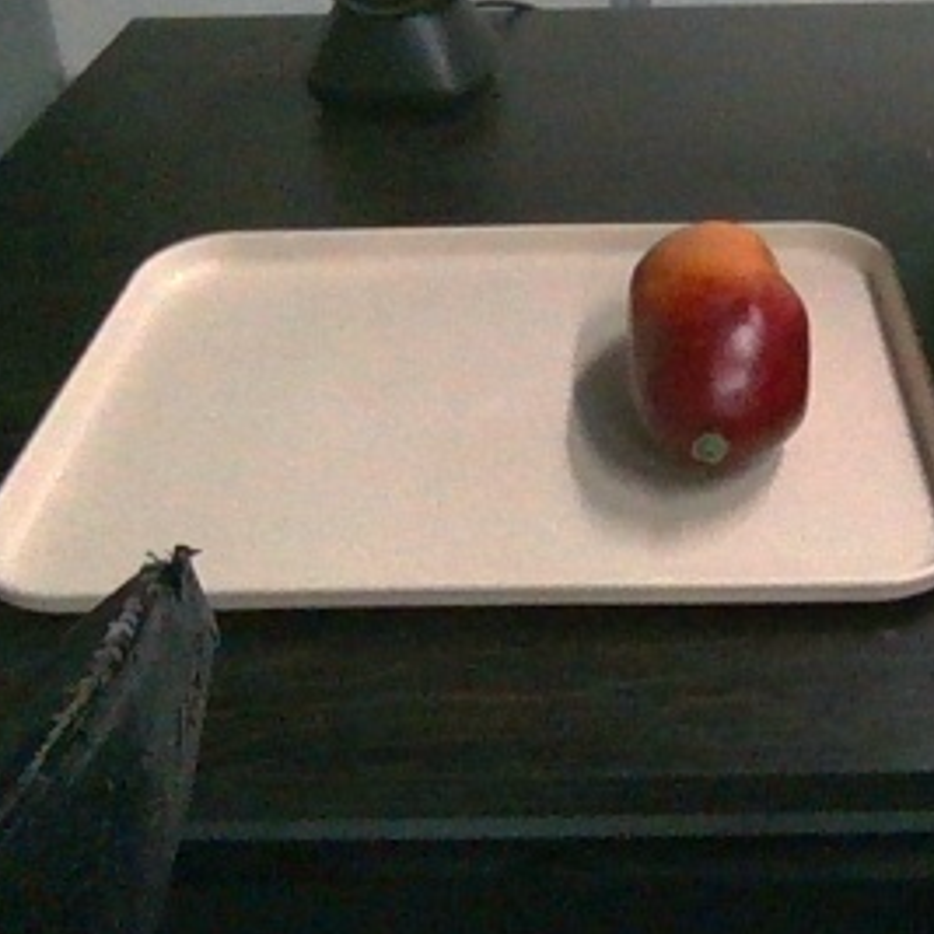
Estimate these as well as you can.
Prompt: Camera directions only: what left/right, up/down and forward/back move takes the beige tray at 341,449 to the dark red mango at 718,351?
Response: Right: 4.9 inches, up: 1.4 inches, back: 1.6 inches

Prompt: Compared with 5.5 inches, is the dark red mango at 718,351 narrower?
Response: Yes

